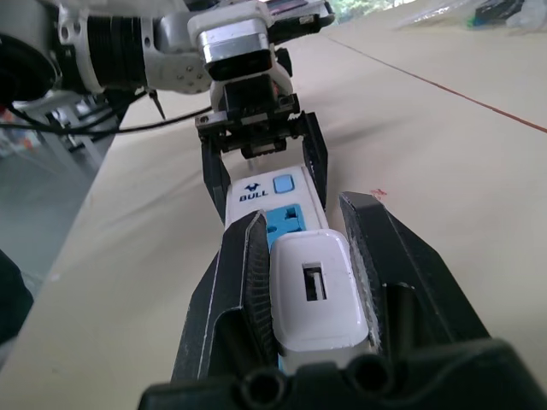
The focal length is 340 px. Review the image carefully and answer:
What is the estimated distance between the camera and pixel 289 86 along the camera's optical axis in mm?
252

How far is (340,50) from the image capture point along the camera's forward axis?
1.775ft

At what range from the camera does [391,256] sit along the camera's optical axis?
0.220 ft

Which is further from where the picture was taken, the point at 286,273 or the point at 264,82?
the point at 264,82

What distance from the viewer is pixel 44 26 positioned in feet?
0.78

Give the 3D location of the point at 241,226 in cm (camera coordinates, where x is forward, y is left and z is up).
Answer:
(9.1, 0.7, -0.6)

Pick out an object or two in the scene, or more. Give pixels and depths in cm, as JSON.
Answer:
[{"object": "white charger", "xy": [311, 289], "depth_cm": 8.7}]

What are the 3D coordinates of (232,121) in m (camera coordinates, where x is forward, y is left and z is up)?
(0.227, 0.024, 0.056)

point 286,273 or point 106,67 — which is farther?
point 106,67

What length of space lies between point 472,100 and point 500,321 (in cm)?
24.6

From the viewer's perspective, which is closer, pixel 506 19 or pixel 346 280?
pixel 346 280

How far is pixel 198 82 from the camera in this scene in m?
0.28

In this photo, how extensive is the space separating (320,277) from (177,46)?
0.747 feet

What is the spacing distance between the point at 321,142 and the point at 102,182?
0.27 m

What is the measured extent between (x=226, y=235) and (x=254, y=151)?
175 millimetres

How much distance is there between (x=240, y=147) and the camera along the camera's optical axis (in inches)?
9.88

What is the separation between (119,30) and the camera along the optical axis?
249 mm

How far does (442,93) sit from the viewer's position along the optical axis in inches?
12.98
